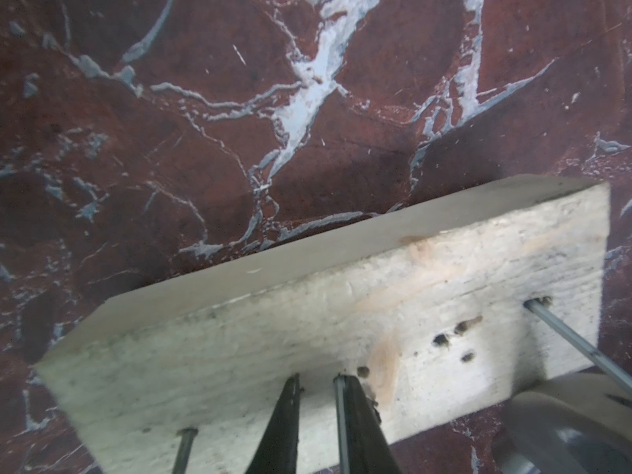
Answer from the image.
how far is it point 548,303 to point 397,276
Answer in centimetres.
Answer: 6.3cm
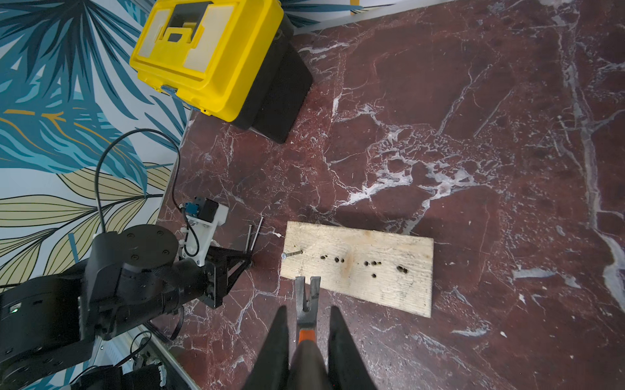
how far is it point 198,214 to point 289,299
Answer in centimetres.
Answer: 19.1cm
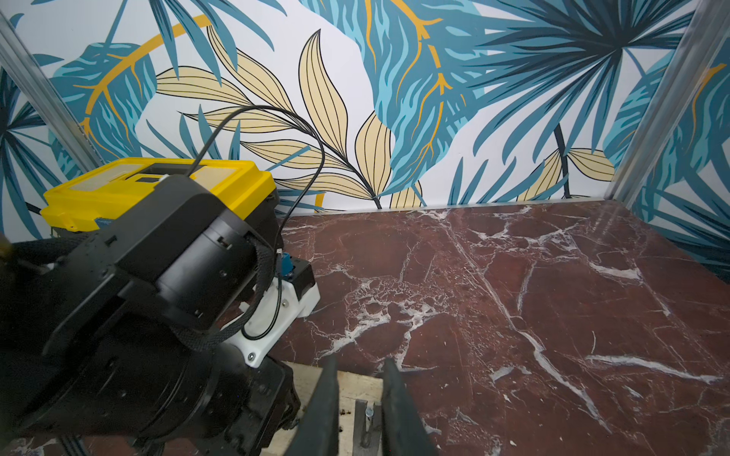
how far is it point 126,113 to point 362,249
Answer in centimetres.
Answer: 57.2cm
